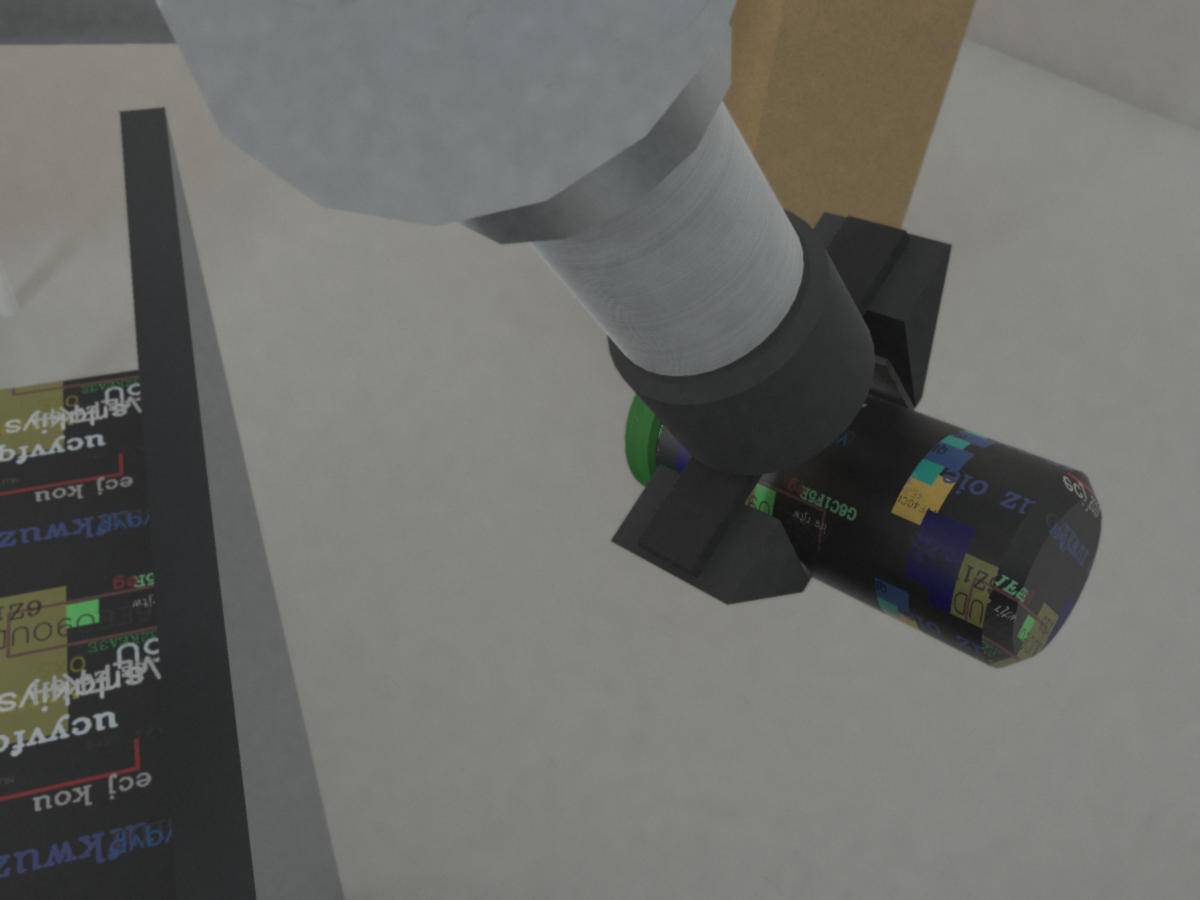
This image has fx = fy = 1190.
- the spot at pixel column 280, row 430 camera distance (inches): 66.1
- depth reading for the jar at column 926, row 525 (inches): 13.3
- camera-to-spot at pixel column 253, row 460 distance (inches): 64.5
- z offset the spot at pixel column 1085, row 227 from the spot at pixel column 925, row 303 (inches): 70.8
- camera-to-spot at pixel column 627, row 763 distance (inches): 54.2
- the spot at pixel column 83, row 609 depth estimate (inches): 21.4
- the spot at pixel column 597, row 90 distance from viewpoint (inches): 7.6
